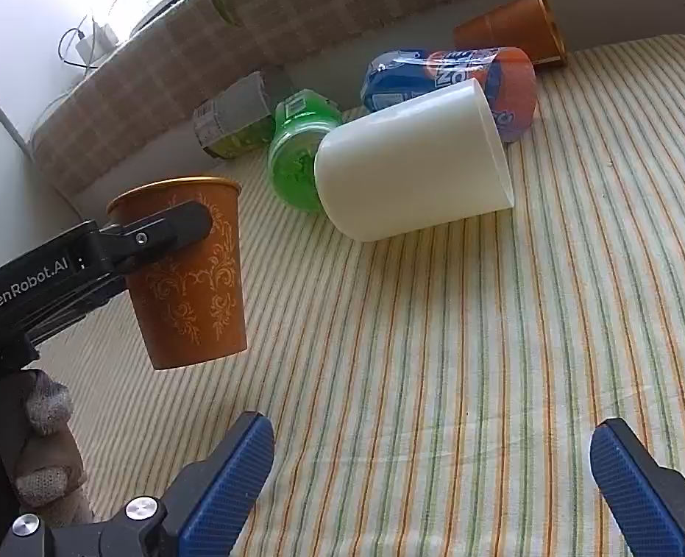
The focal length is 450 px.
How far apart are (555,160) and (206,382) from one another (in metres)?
0.256

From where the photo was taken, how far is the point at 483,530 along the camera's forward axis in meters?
0.140

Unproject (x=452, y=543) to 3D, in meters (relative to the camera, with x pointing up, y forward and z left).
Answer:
(-0.098, 0.143, -0.037)

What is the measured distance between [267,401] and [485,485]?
125 millimetres

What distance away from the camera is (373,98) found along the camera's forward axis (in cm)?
32.6

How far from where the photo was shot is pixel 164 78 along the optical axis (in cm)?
49.1

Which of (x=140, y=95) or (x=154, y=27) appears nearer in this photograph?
(x=154, y=27)

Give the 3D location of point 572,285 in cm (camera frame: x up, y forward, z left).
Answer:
(-0.3, 18.9, -10.4)

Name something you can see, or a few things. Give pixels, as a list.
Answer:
- blue can (451, 79)

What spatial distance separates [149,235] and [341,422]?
0.118 meters

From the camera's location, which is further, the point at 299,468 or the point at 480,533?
the point at 299,468

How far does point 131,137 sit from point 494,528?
622 mm

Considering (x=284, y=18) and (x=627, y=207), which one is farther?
(x=284, y=18)

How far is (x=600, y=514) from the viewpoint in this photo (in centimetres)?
12.2

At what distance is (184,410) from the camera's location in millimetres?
263

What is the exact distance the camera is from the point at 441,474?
164mm

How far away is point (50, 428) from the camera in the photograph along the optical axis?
15.6cm

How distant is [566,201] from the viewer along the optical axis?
0.735 feet
